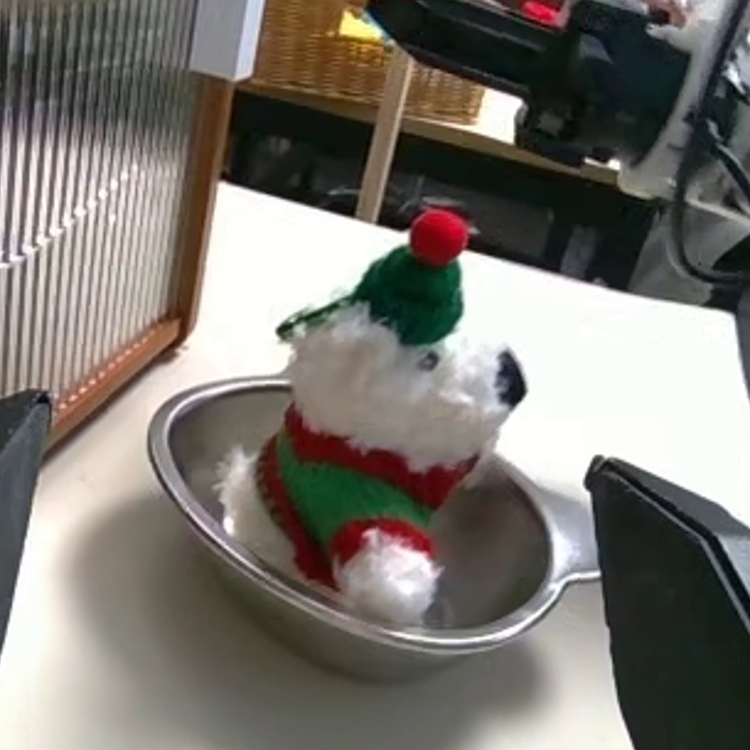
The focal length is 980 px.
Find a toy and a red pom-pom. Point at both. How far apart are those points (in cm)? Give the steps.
Toy: pixel (399, 406), depth ≈ 26.9 cm
Red pom-pom: pixel (438, 237), depth ≈ 24.8 cm
Offset in the image plane ≈ 4.4 cm
Depth offset = 26.9 - 24.8 = 2.1 cm
Total distance = sqrt(offset in the image plane^2 + depth offset^2) = sqrt(4.4^2 + 2.1^2) = 4.9 cm
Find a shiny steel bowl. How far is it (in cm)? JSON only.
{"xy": [507, 554], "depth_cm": 31.3}
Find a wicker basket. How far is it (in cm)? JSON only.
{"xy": [306, 52], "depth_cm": 103.0}
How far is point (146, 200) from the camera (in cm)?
34.8
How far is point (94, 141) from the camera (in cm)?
29.8
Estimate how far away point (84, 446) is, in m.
0.360
